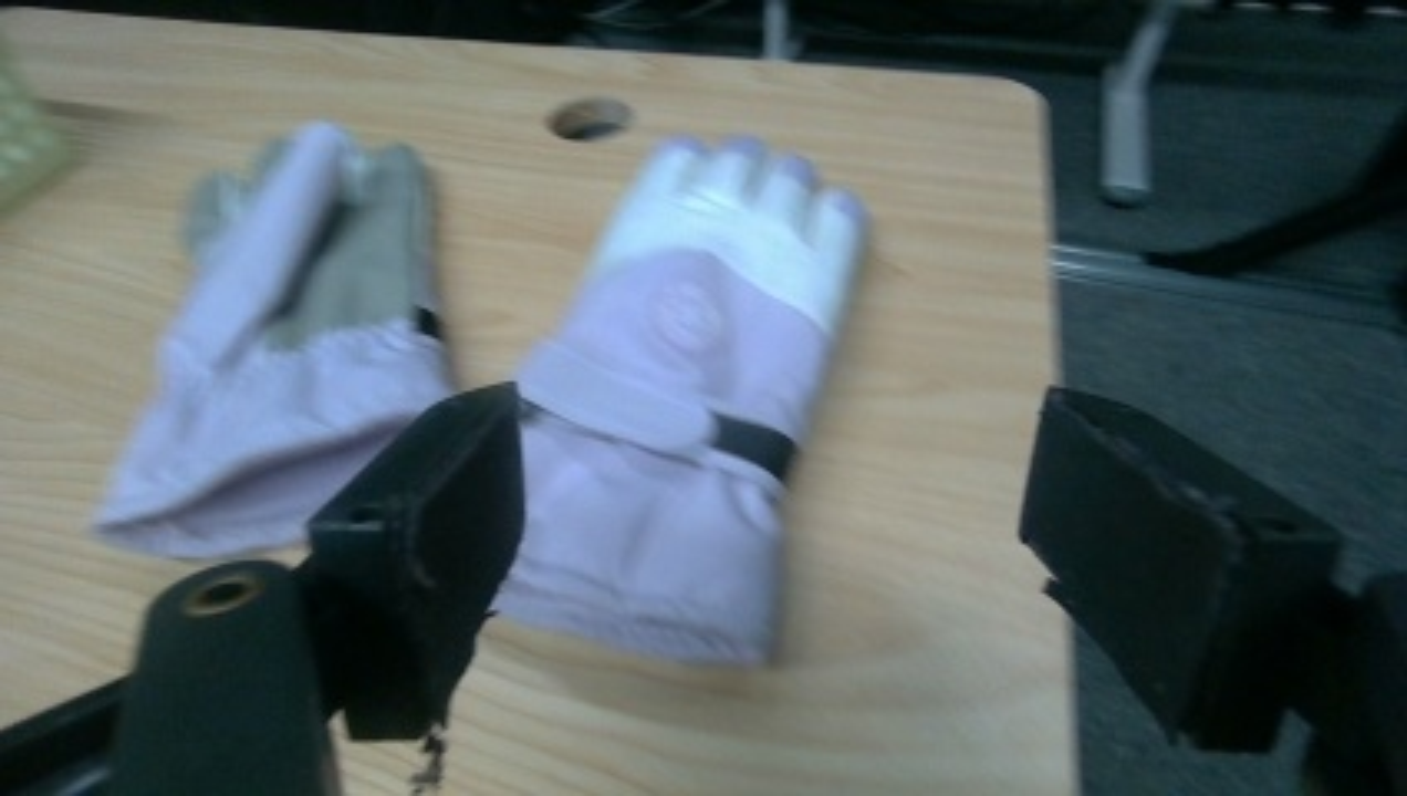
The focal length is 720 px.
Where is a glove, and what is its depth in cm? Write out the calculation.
Position in the image: (671, 379)
Edges: (528, 357), (806, 422)
Size in the image = √((806 − 528)² + (422 − 357)²) = 285 px
True size ≈ 9.7 cm
Depth = focal length × true size / size in the image = 720 × 9.7 / 285 = 24.5 cm
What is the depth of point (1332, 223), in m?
1.033
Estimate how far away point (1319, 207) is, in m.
1.043
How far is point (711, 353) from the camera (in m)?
0.250
